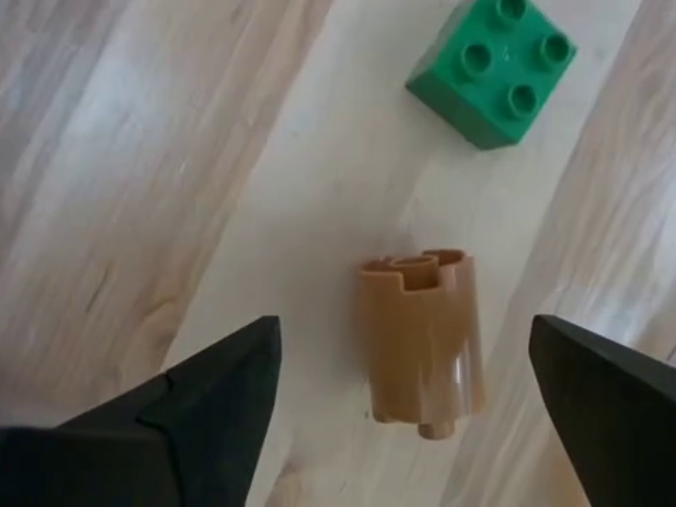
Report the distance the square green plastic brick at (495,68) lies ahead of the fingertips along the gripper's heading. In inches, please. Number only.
0.8

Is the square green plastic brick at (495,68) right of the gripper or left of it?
right

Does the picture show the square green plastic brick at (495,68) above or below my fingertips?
above

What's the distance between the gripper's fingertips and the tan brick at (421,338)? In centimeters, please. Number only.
0.5

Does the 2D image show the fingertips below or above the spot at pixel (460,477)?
above

